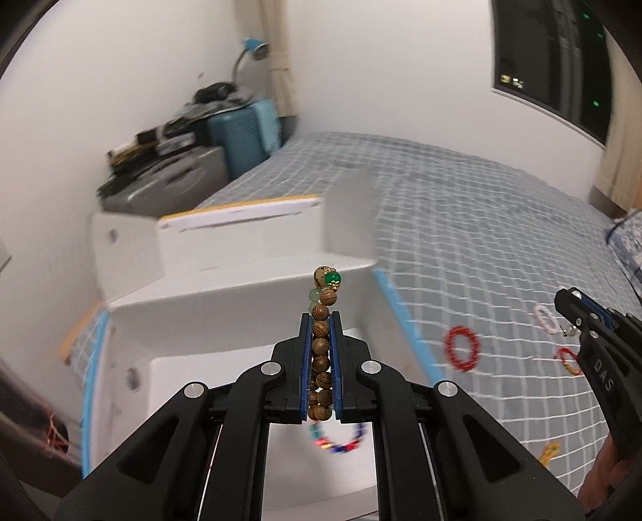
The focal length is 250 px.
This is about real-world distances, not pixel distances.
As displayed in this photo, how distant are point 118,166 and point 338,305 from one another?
2.621 ft

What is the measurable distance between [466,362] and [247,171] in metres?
0.903

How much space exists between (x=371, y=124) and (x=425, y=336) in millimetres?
1058

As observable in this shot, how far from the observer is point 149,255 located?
375 mm

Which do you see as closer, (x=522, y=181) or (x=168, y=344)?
(x=168, y=344)

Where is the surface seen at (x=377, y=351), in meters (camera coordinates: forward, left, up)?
(0.305, -0.077, -0.115)

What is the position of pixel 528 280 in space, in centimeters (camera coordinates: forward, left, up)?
(42.7, -49.1, -4.0)

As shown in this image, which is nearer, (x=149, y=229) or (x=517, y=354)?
(x=517, y=354)

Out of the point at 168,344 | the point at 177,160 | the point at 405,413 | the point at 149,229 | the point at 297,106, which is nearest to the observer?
the point at 405,413

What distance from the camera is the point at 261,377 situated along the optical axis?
0.068 metres

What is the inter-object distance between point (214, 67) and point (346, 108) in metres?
0.691

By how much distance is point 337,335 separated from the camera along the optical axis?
0.097 metres

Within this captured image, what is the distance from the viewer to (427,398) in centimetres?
6.3

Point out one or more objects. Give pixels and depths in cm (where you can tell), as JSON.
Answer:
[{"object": "open white box", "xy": [225, 304], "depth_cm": 26.2}, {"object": "red bead bracelet", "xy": [462, 348]}, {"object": "wooden bead bracelet", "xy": [322, 353]}]

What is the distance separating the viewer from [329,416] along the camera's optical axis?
97 mm

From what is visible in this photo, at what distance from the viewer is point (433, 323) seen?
35.4 cm

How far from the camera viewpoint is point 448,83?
779 mm

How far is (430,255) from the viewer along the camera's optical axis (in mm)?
495
